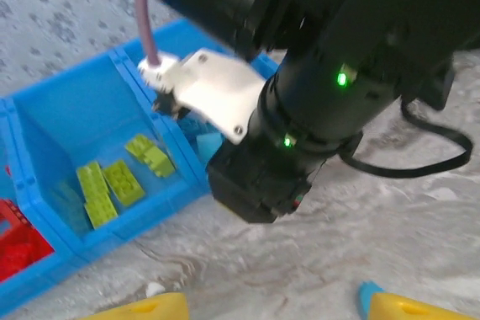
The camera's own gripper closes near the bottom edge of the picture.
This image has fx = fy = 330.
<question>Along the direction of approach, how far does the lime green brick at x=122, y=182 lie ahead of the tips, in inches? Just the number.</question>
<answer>12.6</answer>
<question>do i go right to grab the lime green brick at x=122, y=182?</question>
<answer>No.</answer>
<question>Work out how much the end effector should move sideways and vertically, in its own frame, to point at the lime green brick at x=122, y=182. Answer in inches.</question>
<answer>left by 8.0 / down by 4.2</answer>
